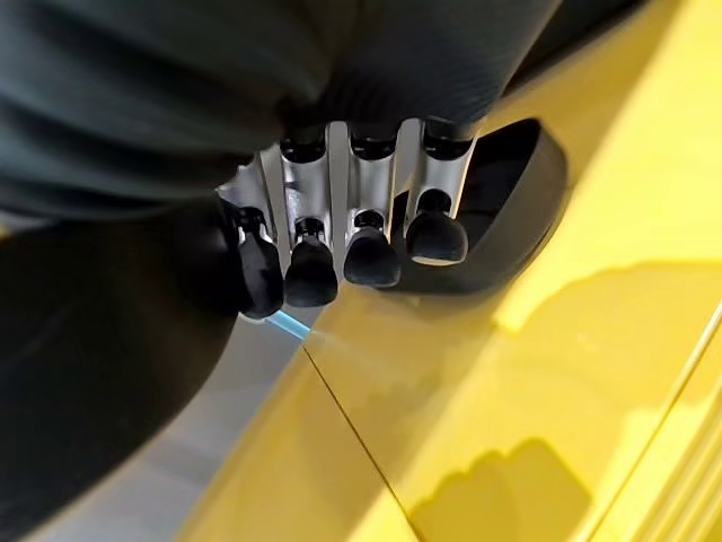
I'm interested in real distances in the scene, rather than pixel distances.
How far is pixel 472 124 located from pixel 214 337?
0.246 feet

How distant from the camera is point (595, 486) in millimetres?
140

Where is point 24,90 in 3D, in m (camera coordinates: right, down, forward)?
(-0.037, -0.023, 0.041)

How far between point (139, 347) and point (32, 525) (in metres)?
0.030

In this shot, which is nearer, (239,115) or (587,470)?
(239,115)

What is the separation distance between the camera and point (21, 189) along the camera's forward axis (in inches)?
1.98

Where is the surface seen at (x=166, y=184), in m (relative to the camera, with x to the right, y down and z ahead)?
(-0.027, -0.016, 0.055)

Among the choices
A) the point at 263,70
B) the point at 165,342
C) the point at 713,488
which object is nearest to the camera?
the point at 263,70

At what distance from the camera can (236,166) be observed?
6.2 centimetres

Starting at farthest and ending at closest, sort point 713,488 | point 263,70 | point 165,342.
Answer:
1. point 713,488
2. point 165,342
3. point 263,70

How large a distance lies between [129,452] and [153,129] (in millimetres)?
54

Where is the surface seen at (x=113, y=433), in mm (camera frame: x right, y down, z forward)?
(-39, 25, 61)

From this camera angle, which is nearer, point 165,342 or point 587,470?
point 165,342

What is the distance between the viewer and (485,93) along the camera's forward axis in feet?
0.216

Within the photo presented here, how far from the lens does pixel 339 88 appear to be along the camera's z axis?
6.1cm

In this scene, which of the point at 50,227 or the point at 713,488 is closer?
the point at 50,227

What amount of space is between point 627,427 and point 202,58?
0.183m

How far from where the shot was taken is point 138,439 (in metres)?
0.064

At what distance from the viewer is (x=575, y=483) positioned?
14.6cm

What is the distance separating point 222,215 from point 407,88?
0.051 meters

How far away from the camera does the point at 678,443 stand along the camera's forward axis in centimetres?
12.6

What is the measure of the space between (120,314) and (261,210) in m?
0.049

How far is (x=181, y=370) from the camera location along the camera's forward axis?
72 mm
